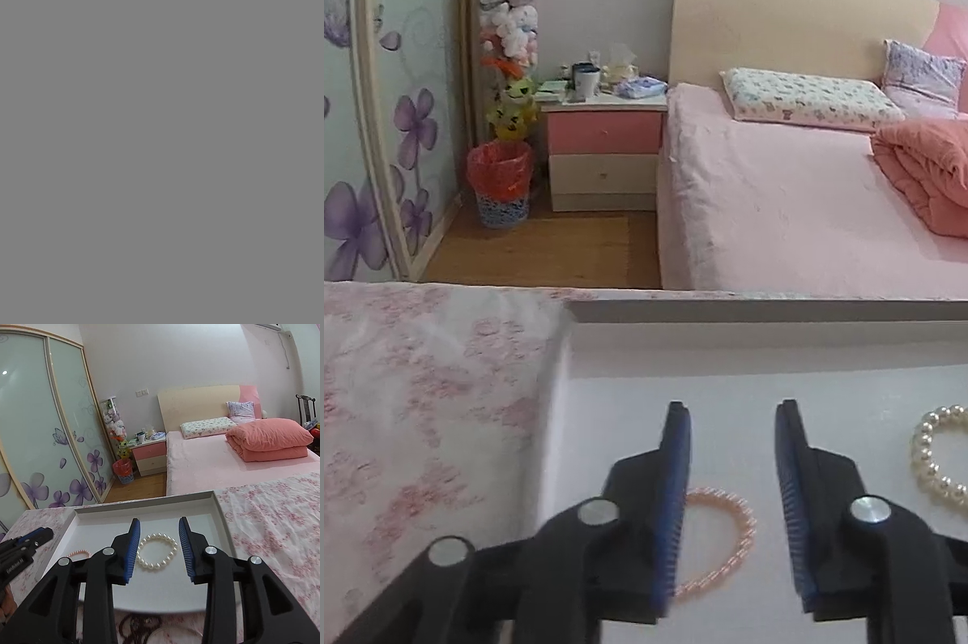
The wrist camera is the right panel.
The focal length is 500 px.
1. Distance of the spot at pixel column 505, row 346 from camera < 10 centimetres?
Nope.
2. The spot at pixel column 875, row 357 — depth in centimeters? Leave out the unit.
27.4
3. What depth would a depth sensor at the camera report for the spot at pixel column 921, row 377 in centimeters? Leave out the unit.
26.3
4. How far is the spot at pixel column 413, row 107 from me, looking through this camera in centimeters? Leave out the unit.
144.5
5. Give me the direct distance from the spot at pixel column 574, row 260 to the spot at pixel column 413, row 107. I need it in centimeters. Leave out the unit.
78.9
6. Of the spot at pixel column 574, row 260 and the spot at pixel column 565, row 433, which sits deeper in the scene?
spot at pixel column 574, row 260
7. Straight-line distance, the spot at pixel column 505, row 346 to the spot at pixel column 921, row 377 in centimeters? Leave out the unit.
24.8
8. Compute the depth of the spot at pixel column 768, row 114 in camera coordinates. I need it in centimeters. Leave out the unit.
154.7
